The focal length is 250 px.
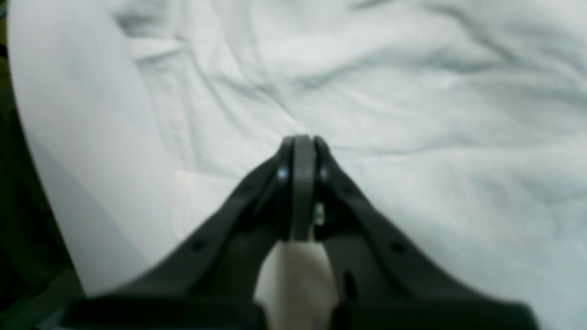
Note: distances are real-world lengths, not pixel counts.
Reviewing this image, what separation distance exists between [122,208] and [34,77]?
0.398ft

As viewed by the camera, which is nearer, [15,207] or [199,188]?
[199,188]

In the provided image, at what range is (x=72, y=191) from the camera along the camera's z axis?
0.22 meters

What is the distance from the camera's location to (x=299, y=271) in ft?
0.48

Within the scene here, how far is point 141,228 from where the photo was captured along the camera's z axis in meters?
0.19

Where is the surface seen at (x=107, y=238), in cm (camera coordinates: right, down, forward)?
(-17.1, 6.3, 22.1)

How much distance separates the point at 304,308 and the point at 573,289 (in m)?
0.12

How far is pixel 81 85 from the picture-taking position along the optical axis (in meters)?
0.17

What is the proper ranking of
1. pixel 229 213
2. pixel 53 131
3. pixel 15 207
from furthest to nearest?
pixel 15 207, pixel 53 131, pixel 229 213

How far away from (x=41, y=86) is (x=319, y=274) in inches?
9.78

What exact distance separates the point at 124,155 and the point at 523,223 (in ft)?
0.74

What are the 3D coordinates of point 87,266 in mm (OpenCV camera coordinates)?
(-220, 104, 257)

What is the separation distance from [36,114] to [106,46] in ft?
0.39

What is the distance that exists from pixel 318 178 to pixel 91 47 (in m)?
0.17

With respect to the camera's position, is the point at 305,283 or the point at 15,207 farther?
the point at 15,207

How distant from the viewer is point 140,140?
163mm

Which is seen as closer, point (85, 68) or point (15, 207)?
point (85, 68)

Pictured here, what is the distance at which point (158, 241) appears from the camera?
19.1 cm

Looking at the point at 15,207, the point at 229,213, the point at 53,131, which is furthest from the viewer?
the point at 15,207

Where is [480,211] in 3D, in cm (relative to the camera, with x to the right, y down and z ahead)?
(7.3, 1.7, 9.9)

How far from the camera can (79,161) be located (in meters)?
0.20

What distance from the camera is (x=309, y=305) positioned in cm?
14.9

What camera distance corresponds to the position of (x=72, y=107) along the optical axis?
0.18 m
